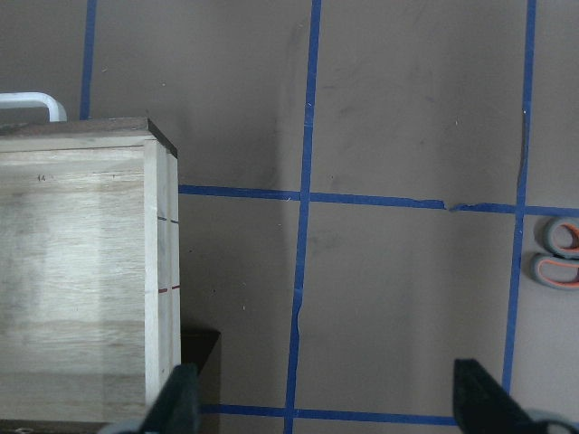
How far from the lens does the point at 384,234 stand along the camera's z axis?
0.46 m

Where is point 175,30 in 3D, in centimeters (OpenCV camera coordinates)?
(-12.5, -20.5, 45.5)

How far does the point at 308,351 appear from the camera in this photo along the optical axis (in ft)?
1.51

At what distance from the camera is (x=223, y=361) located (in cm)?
45.9

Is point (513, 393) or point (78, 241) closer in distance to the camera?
point (78, 241)

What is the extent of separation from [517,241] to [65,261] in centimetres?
45.1

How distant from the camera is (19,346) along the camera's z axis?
331 millimetres

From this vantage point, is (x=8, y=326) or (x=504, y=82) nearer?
(x=8, y=326)

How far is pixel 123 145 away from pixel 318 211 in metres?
0.22

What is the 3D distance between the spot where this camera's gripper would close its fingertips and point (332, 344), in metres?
0.31

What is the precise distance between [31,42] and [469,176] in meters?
0.50

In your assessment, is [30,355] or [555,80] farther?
[555,80]

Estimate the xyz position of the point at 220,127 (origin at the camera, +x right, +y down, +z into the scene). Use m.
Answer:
(-0.077, -0.100, 0.457)

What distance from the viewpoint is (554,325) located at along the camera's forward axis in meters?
0.47

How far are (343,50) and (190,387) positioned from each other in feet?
1.35

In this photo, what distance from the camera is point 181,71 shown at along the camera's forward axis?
45.6 centimetres

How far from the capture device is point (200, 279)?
1.503 feet

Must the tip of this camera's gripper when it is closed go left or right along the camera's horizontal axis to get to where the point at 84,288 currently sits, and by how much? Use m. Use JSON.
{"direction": "left", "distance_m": 0.178}

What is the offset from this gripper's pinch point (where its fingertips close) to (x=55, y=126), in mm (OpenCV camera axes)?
(-170, -120, 121)

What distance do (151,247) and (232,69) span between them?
24.7cm

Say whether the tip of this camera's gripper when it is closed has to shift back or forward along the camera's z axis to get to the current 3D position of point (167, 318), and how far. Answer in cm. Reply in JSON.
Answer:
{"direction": "forward", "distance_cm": 14.9}

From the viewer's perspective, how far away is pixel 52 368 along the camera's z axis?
330 mm

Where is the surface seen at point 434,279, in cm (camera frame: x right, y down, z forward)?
(15.8, 6.7, 46.2)

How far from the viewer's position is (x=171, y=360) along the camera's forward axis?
1.029ft

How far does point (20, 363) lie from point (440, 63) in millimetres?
490
